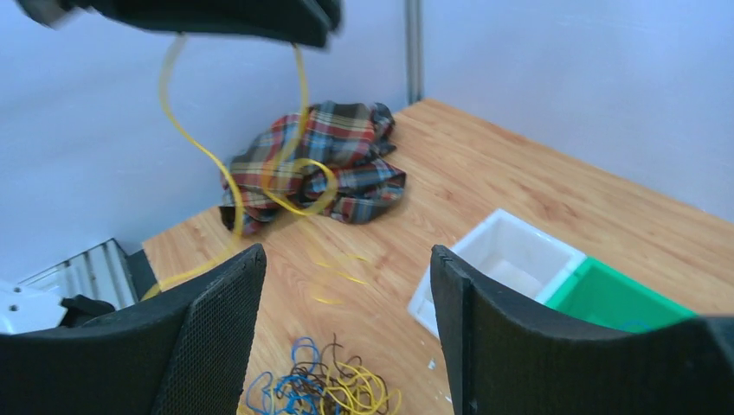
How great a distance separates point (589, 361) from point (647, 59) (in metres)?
0.650

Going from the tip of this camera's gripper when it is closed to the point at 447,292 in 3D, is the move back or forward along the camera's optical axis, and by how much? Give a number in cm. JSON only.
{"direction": "back", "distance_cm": 3.0}

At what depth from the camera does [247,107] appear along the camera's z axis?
0.699 metres

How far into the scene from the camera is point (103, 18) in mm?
508

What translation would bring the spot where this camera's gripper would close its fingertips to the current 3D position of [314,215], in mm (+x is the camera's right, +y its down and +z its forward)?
(-79, -2, 501)

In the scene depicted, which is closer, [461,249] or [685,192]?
[461,249]

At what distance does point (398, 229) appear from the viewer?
0.605 metres

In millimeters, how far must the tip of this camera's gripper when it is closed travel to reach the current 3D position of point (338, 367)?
345

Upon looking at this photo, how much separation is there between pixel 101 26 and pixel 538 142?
0.755 metres

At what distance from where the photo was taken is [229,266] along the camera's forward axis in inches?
4.52

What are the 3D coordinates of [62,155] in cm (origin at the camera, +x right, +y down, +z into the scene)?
(-45.4, -7.6, 55.5)

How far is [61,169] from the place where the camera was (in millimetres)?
564

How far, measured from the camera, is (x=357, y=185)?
619mm

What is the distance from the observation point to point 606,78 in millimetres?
582

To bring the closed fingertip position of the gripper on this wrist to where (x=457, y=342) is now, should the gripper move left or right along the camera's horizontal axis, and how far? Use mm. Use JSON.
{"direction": "right", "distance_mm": 33}

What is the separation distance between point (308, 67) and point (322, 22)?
25.33 inches

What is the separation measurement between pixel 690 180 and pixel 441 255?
63.4 cm

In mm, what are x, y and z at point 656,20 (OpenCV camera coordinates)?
(396, -251, 498)

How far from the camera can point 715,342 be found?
3.3 cm

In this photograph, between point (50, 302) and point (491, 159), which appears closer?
point (50, 302)

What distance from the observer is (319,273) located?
554mm

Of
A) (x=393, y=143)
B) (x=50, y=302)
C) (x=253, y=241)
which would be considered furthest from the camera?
(x=393, y=143)

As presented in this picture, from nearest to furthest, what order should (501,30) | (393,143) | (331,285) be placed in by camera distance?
(331,285) → (501,30) → (393,143)

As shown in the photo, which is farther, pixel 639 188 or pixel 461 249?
pixel 639 188

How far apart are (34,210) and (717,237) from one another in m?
1.010

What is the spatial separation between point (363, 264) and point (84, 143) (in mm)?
467

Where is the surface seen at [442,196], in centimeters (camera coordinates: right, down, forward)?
(13.8, -1.5, 65.0)
